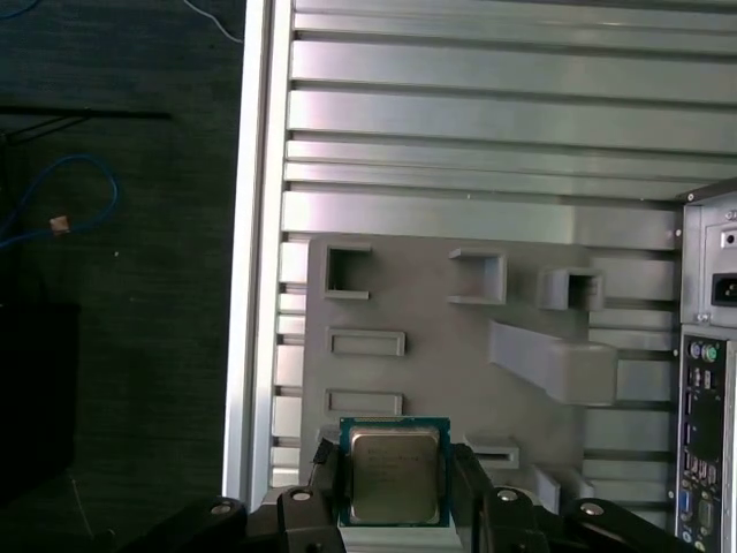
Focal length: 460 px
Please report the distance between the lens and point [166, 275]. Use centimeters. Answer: 120.0 cm
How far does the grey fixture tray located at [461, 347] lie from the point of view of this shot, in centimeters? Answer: 34.8 cm
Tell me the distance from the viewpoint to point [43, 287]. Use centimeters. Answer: 119.4 cm
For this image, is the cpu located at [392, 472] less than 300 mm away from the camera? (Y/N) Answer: Y
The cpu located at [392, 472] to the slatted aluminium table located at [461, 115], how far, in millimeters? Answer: 293 mm
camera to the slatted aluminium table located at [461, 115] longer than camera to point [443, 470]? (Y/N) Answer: Y
